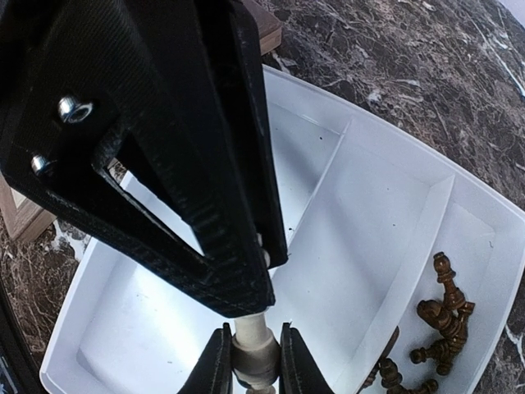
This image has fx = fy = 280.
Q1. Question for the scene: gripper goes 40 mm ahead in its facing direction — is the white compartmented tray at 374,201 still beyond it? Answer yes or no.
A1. Yes.

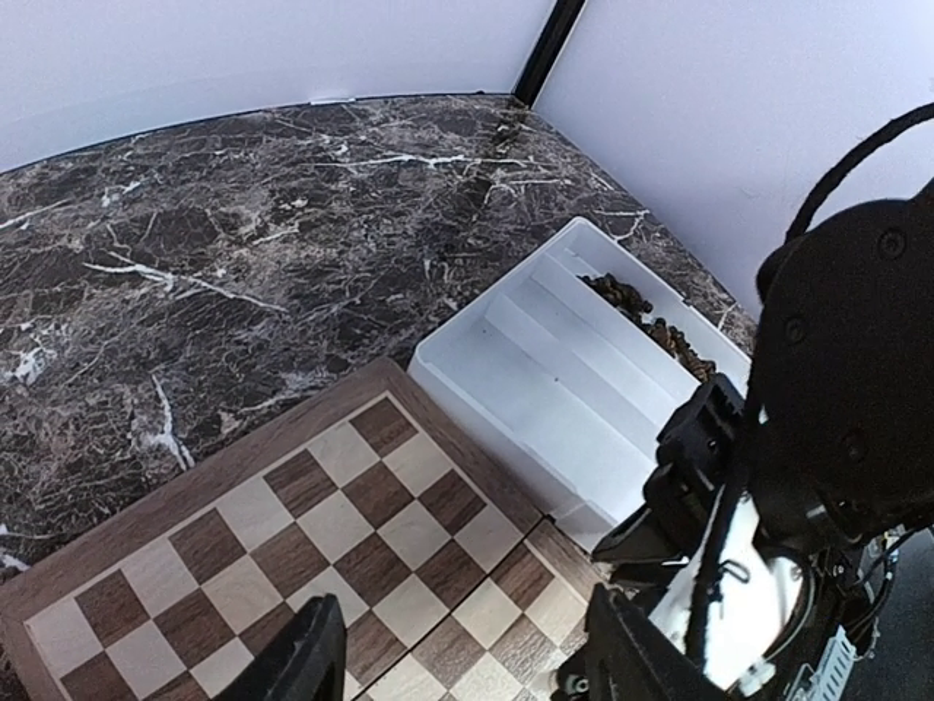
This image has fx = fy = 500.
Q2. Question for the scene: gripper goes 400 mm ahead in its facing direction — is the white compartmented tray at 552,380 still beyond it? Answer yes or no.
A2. No.

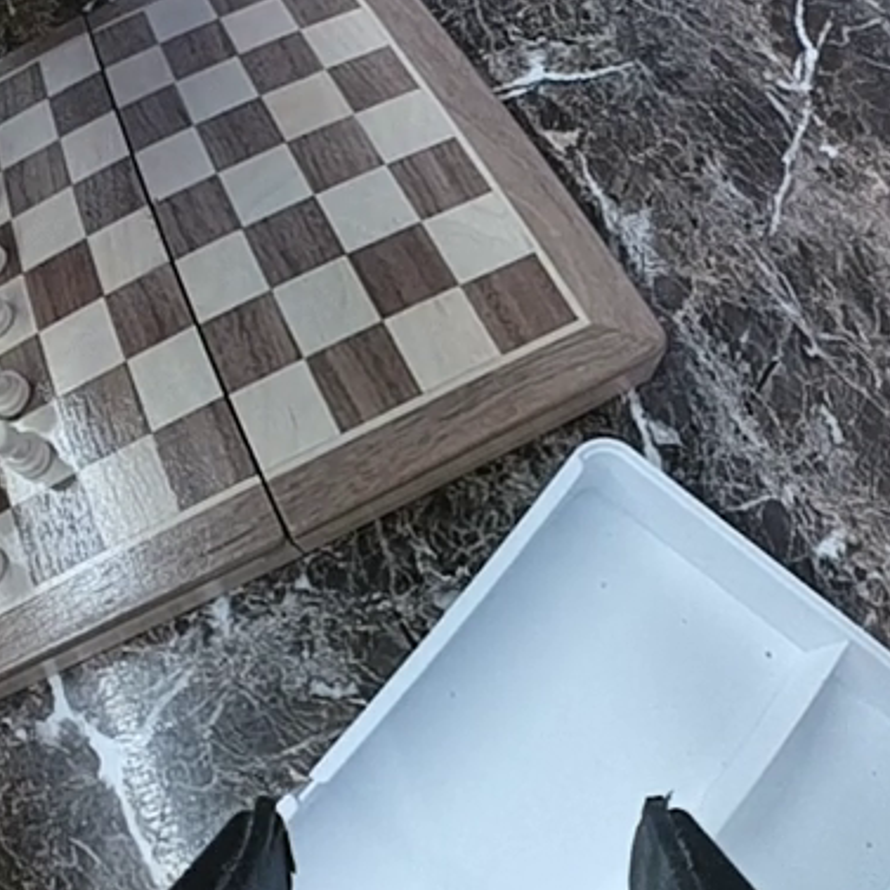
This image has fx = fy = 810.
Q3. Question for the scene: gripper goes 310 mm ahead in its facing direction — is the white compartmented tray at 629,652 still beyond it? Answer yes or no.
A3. No.

